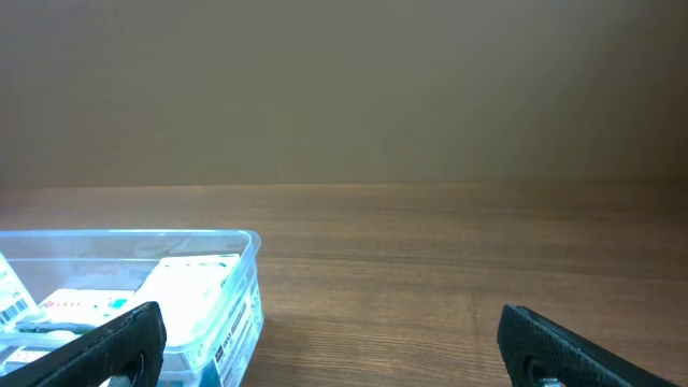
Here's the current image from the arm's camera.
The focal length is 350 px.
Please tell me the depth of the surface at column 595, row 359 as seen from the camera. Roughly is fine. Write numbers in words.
Six centimetres
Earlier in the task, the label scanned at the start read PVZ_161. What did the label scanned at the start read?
PVZ_161
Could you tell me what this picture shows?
A clear plastic bin holding some mostly white packages sits at the left of a brown wooden surface, with two dark gripper fingers reaching in from the bottom corners.
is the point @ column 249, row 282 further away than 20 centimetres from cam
Yes
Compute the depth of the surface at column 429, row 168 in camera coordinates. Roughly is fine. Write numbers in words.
Sixty centimetres
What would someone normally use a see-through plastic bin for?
It is normally used for storing and organizing small items.
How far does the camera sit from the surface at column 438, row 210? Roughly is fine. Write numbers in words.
Fifty-two centimetres
